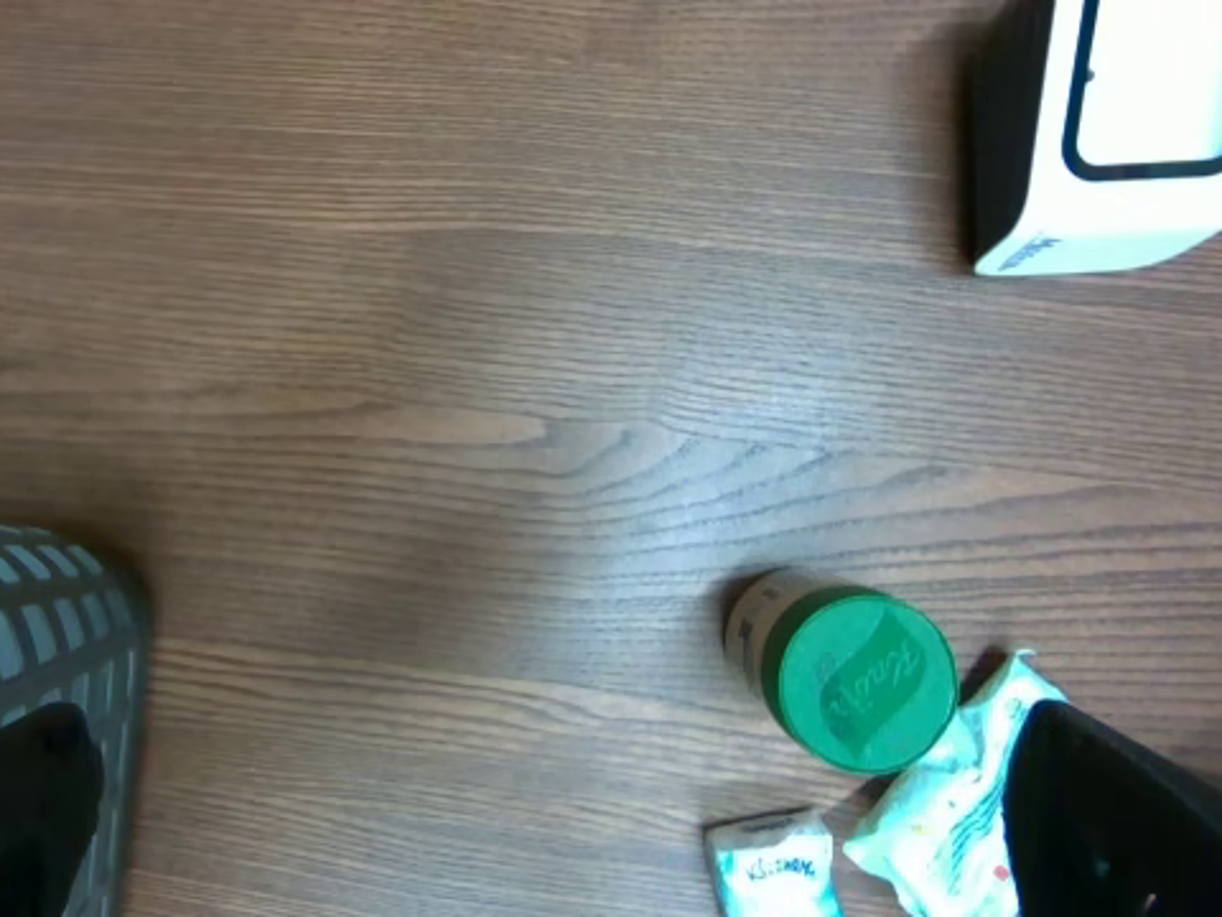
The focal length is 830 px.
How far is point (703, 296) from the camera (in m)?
0.386
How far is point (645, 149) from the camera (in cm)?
38.8
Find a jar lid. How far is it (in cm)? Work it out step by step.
Pixel: (864, 689)
Edges: (792, 635), (942, 731)
Apparent span = √((942 − 792)² + (731 − 635)²) = 178 px
Real span ≈ 6.4 cm
Depth = focal length × real span ÷ apparent span = 830 × 6.4 ÷ 178 = 29.8 cm
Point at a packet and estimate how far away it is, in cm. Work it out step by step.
Pixel: (772, 849)
Edges: (714, 874), (831, 861)
Apparent span = √((831 − 714)² + (874 − 861)²) = 118 px
Real span ≈ 5.0 cm
Depth = focal length × real span ÷ apparent span = 830 × 5.0 ÷ 118 = 35.2 cm
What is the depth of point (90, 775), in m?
0.092
